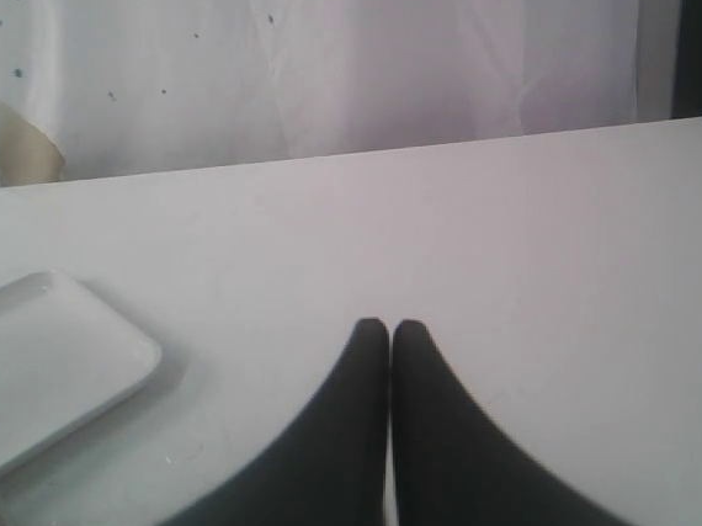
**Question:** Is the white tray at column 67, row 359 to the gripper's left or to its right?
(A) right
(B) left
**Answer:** B

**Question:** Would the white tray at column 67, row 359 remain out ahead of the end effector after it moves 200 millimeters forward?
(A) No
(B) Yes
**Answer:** B

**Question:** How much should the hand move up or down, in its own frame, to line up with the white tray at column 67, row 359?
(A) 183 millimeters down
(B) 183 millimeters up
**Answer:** A

